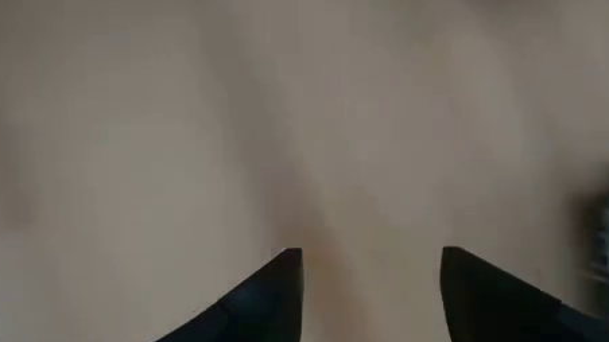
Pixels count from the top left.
> Compute the depth of point (365, 26) in camera coordinates. In inches, please. Round it. Return JSON.
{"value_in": 9}
> Judging from the image, how far is point (426, 272) from point (255, 142)? In inches, please. Round it. Return JSON.
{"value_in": 4}
> Given 4 in, is point (33, 6) nearer the camera than that? Return JSON.
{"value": false}
> Camera distance of point (255, 142)? In inches, please. Round it. Return JSON.
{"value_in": 9}
> Depth reading at point (148, 175)? In inches, please. Round it. Return JSON.
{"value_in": 9}
> Camera distance of point (580, 77)? In inches, please. Round it. Return JSON.
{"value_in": 8}
